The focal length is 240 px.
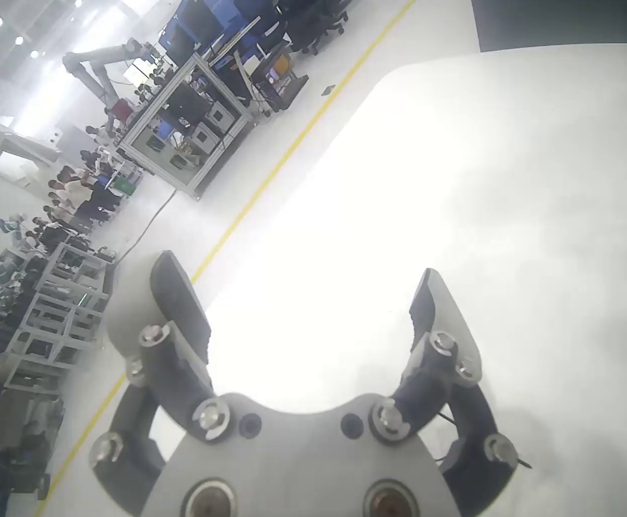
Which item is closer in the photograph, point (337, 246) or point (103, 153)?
point (337, 246)

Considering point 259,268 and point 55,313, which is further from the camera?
point 55,313

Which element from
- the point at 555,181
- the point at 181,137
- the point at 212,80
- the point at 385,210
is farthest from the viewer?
the point at 181,137

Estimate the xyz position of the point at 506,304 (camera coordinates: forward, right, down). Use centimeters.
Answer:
(22.1, 18.0, 4.3)

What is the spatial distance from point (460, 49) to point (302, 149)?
1.241 meters

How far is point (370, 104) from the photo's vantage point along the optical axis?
50.5cm

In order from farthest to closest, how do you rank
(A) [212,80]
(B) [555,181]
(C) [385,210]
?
(A) [212,80] > (C) [385,210] > (B) [555,181]

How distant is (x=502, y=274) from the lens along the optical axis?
0.766 feet

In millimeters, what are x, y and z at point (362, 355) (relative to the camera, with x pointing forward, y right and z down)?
(275, 56, 112)

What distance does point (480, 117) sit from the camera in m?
0.333

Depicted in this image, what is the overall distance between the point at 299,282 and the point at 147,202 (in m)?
5.485

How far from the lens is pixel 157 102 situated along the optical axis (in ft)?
7.532

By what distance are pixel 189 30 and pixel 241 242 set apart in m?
2.392

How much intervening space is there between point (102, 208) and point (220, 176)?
566.3cm

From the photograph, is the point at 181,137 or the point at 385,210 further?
the point at 181,137

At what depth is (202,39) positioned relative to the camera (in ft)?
7.381

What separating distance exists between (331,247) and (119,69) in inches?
243.97

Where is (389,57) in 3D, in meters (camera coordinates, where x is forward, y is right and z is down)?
(1.888, 0.619, -1.632)

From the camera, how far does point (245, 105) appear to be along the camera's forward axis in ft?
9.678

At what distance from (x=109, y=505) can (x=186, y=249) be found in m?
2.078

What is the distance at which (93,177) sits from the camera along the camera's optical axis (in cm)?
587.9

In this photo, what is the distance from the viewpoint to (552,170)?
24.8 cm

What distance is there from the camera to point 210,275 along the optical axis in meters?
1.921
